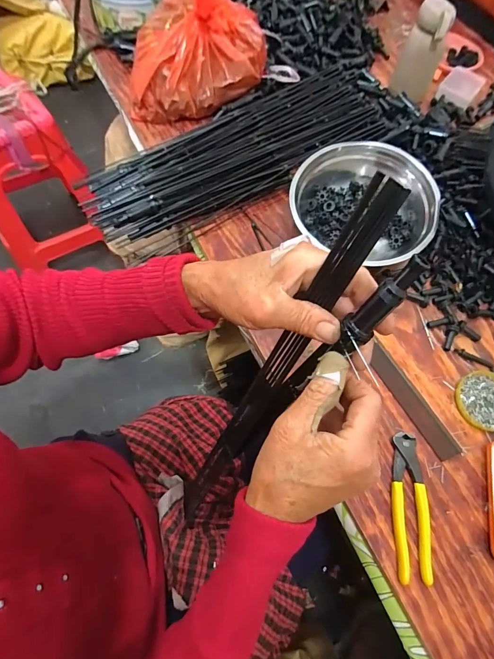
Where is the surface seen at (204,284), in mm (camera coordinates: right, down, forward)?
(-30, -31, 277)

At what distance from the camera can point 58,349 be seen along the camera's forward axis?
1.140ft

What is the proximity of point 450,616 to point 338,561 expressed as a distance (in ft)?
2.497

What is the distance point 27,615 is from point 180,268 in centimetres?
24.8

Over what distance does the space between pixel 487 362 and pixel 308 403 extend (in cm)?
39.4

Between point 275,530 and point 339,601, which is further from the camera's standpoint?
point 339,601

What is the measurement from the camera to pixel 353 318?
0.243m

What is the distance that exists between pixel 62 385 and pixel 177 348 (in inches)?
17.06

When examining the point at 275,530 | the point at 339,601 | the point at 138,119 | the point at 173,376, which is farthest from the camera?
the point at 173,376

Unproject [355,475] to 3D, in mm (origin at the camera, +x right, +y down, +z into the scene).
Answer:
(71, 96, 207)

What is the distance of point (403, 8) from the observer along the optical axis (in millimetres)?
1019

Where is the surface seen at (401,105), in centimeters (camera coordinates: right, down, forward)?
(31.7, -43.7, 74.6)

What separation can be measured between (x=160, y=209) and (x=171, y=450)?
0.378m

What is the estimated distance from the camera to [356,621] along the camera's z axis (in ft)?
2.871

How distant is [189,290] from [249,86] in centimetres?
59.2

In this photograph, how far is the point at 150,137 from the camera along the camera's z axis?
0.717 metres

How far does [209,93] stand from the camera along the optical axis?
703mm

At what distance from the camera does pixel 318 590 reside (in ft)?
3.054

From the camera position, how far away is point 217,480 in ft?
1.723

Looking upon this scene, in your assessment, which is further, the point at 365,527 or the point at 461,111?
the point at 461,111

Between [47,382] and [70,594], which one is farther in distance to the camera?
[47,382]

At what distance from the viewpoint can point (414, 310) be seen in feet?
1.718

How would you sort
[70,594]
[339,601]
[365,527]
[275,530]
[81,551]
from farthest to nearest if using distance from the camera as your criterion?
[339,601] → [365,527] → [81,551] → [70,594] → [275,530]
